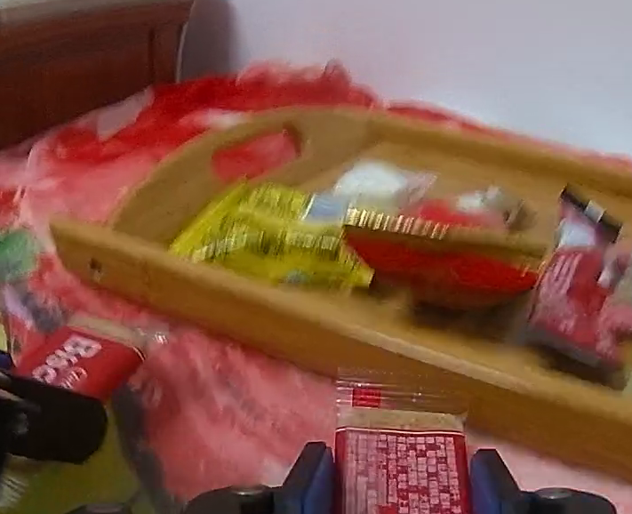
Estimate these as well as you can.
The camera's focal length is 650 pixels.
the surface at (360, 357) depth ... 0.21 m
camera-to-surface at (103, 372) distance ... 0.19 m
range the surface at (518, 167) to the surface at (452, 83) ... 0.27 m
